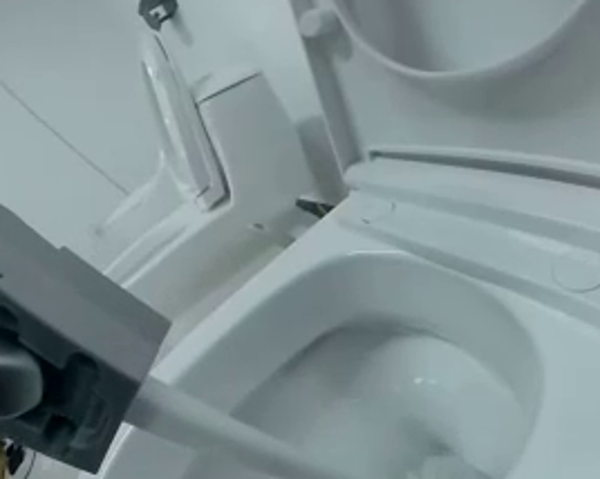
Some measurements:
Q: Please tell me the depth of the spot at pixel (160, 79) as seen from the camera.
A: Around 73.0 cm
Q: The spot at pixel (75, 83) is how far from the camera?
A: Around 205.4 cm
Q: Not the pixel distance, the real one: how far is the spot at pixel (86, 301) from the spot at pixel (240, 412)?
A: Around 26.9 cm
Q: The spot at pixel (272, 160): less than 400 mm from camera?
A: No
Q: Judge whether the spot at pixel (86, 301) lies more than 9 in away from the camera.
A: No
